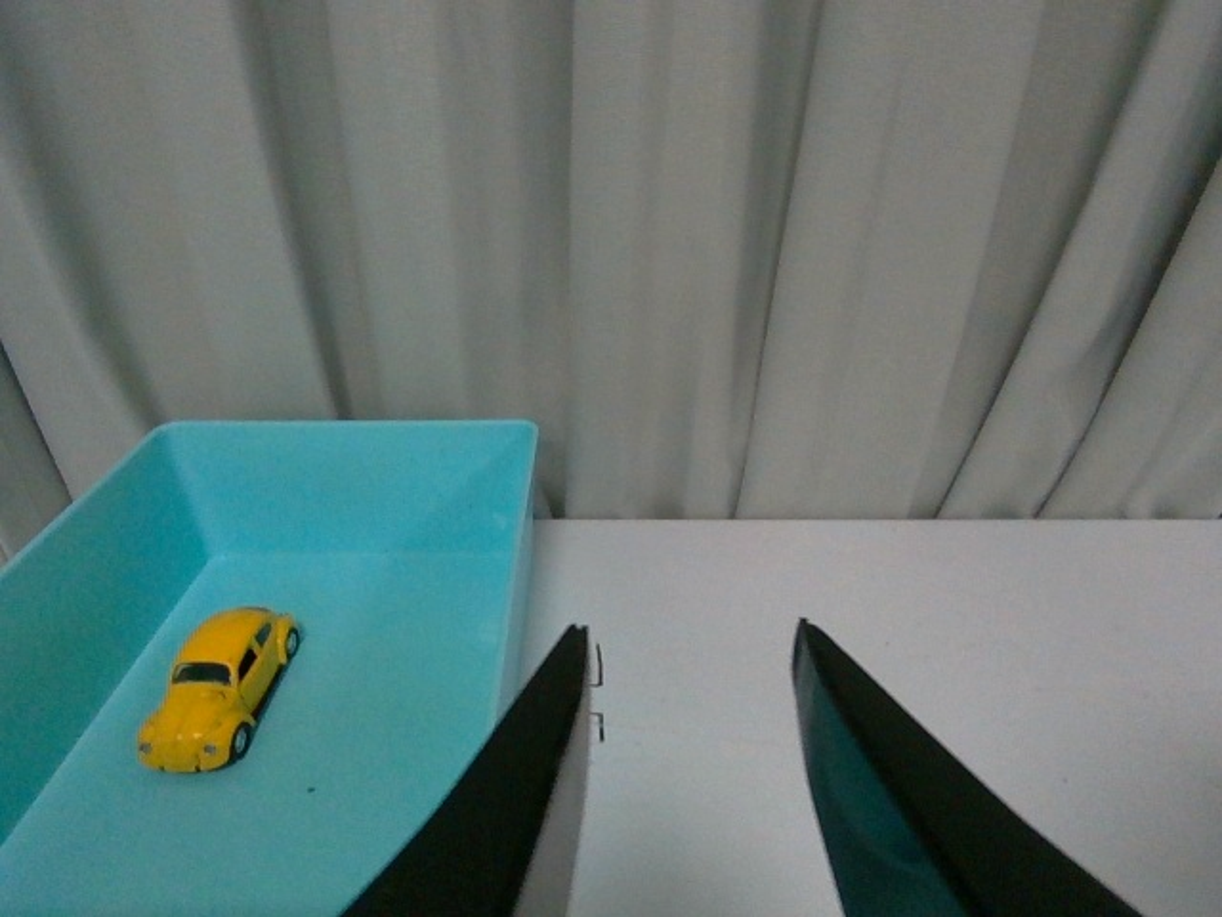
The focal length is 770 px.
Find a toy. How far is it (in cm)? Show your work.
Location: (226, 669)
Endpoints: (178, 770), (259, 608)
Size in pixels = √((259 − 178)² + (770 − 608)²) = 181 px
Physical size ≈ 8.9 cm
Depth = focal length × physical size ÷ size in pixels = 770 × 8.9 ÷ 181 = 37.9 cm
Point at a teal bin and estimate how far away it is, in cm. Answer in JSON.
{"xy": [384, 533], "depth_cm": 51.4}
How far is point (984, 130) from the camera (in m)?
0.403
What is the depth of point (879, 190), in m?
0.420
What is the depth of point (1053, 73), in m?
0.405
